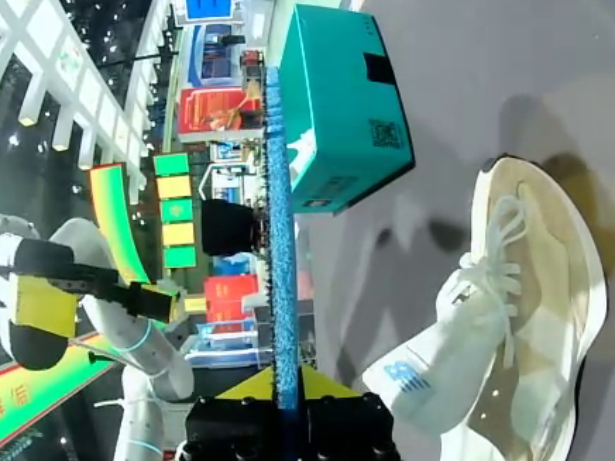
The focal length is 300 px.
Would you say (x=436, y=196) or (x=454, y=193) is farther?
(x=436, y=196)

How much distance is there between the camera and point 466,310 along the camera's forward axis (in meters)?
0.161

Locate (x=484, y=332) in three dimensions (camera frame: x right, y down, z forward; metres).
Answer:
(0.104, 0.056, 0.145)

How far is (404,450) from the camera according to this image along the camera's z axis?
1.238 feet

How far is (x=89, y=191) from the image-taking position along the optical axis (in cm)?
592.4

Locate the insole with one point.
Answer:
(282,203)

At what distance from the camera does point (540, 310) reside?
0.460ft

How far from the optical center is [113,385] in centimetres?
535.6

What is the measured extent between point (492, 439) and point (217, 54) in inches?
321.30

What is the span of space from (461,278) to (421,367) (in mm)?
66

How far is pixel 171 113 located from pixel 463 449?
8729 millimetres

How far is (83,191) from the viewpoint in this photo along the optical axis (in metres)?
5.695

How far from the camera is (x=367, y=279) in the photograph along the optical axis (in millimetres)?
553

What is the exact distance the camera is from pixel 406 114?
388 millimetres

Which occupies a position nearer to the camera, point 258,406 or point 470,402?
point 258,406

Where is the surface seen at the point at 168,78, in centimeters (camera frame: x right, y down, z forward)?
(-392.1, -456.0, 725.6)

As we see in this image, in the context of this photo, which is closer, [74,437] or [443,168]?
[443,168]

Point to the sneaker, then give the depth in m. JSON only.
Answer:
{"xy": [508, 344], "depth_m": 0.135}

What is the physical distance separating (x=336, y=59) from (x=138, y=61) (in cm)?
925.0
